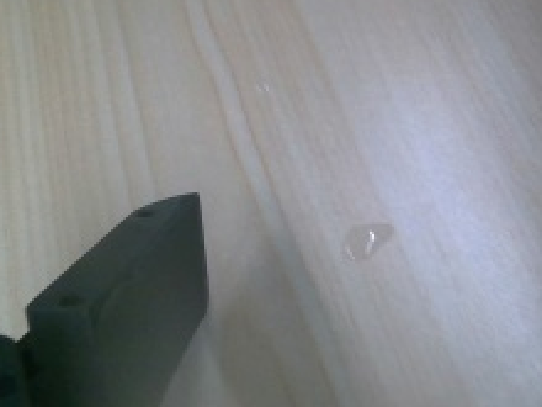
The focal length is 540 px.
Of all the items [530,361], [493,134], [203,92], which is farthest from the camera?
[203,92]

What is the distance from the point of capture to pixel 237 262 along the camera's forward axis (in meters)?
0.114

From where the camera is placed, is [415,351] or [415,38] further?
[415,38]

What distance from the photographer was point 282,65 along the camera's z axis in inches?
5.29

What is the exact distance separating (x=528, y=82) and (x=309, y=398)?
0.282 ft

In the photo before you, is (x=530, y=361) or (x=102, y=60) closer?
(x=530, y=361)

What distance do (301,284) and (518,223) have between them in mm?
47

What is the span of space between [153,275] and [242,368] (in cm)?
3.9

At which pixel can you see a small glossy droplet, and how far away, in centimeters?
(365, 240), 11.0 centimeters

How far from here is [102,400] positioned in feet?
0.209

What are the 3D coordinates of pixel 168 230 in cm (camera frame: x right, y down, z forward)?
(-1.4, 0.4, 8.0)

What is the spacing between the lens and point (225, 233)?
0.118 metres

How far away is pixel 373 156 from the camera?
4.66 inches

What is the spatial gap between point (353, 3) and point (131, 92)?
0.061 m

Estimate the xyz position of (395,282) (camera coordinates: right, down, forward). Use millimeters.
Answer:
(25, 16, 105)

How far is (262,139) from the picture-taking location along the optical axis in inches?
4.96

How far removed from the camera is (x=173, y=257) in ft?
0.266

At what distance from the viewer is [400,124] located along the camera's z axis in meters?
0.121
